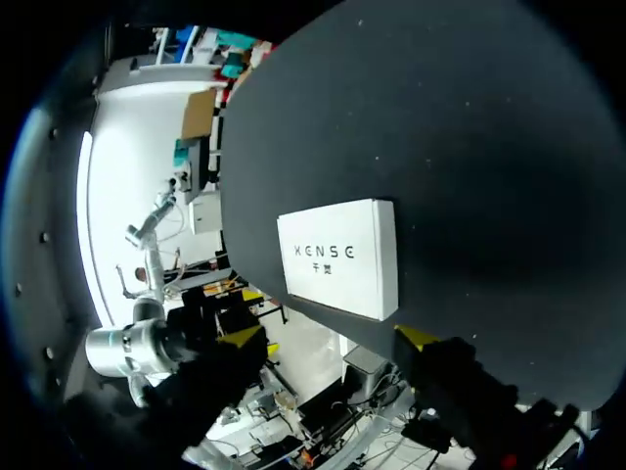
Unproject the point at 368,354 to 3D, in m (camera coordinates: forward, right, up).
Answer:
(1.084, 0.244, -0.610)

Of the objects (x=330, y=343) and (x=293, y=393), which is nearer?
(x=330, y=343)

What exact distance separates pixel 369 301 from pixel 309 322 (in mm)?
1679

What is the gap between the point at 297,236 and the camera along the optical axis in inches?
12.74

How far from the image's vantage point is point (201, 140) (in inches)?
39.46

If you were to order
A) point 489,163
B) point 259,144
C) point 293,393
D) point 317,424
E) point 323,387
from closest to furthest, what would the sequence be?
1. point 489,163
2. point 259,144
3. point 317,424
4. point 323,387
5. point 293,393

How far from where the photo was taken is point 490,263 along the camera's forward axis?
0.538ft

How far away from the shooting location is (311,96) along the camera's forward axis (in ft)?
0.960

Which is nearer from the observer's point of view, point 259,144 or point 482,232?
point 482,232

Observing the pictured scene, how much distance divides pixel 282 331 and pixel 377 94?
247.7 cm

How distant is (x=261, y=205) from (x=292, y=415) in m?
3.777

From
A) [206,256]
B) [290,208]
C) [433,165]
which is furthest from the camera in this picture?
[206,256]

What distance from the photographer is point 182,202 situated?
8.080 ft

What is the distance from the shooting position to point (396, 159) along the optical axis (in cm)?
22.1

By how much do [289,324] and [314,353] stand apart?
1.438 ft

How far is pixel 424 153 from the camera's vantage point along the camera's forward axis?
193 millimetres

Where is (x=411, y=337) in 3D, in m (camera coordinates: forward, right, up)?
(0.089, 0.042, -0.043)

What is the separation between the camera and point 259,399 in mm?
2710

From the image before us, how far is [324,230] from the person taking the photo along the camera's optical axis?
279mm

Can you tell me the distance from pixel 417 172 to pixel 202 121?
4.488ft

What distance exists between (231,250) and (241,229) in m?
0.160

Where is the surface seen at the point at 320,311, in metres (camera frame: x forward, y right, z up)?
(0.387, -0.013, -0.118)
